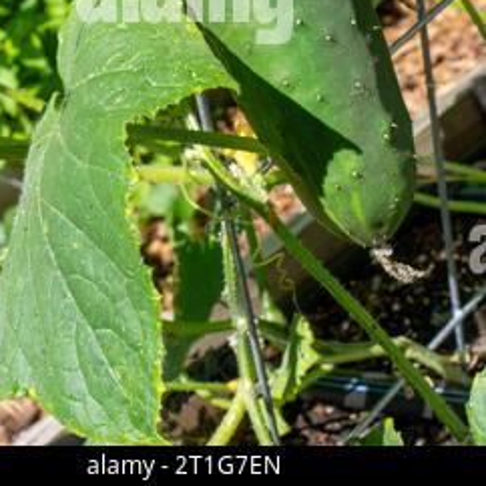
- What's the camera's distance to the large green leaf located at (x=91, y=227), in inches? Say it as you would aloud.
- twenty-three inches
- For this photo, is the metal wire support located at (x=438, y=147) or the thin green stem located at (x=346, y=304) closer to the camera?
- the thin green stem
